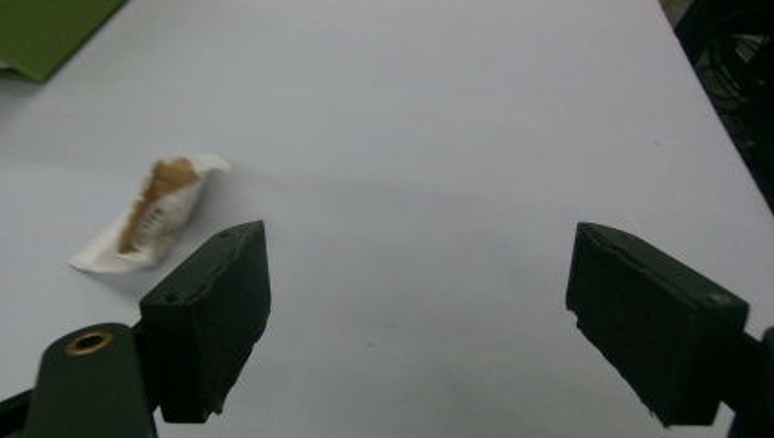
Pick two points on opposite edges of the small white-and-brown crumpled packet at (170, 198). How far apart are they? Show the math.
Physical span: about 6.5 cm
Edge pixels: (105, 272), (210, 154)
Span in the image = sqrt((210 - 105)^2 + (272 - 154)^2) = 158 px
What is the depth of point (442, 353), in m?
0.14
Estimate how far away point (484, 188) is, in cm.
17.7
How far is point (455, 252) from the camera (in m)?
0.16
